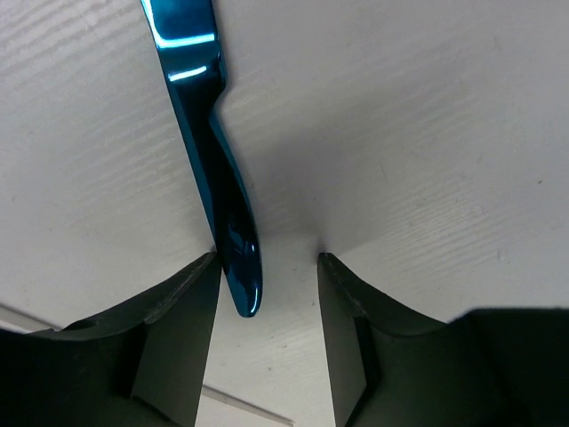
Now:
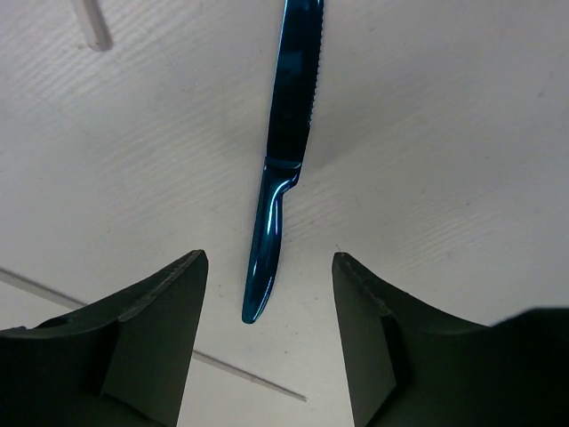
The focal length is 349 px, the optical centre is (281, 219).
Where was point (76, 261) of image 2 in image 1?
out of view
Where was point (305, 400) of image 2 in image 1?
[291, 424]
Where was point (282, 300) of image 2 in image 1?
[268, 305]
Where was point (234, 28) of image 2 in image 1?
out of view
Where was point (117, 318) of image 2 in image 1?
on the gripper
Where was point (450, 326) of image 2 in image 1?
on the gripper
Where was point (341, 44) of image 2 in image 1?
out of view
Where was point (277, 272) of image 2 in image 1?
[263, 268]
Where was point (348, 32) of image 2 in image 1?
out of view
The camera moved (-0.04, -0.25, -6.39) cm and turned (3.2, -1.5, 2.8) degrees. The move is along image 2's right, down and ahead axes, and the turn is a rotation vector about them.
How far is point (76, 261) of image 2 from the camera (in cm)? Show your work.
In image 1: out of view, so can't triangulate
Depth by eye ≈ 20.7 cm
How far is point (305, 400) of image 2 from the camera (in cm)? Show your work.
In image 1: (291, 424)
Lens distortion: small
With the camera's turn undone = (291, 424) rotated by (-3.2, 1.5, -2.8) degrees = (312, 450)
Shift in y = 450 - 400 = 50 px
Pixels from centre = 450 - 219 = 231 px
Depth = (focal length * move down - pixels from centre * move ahead) / shift = (349 * (-0.25) - 231 * (-6.39)) / 50 = (-87.25 - (-1476.09)) / 50 = 1388.84 / 50 = 27.8 cm
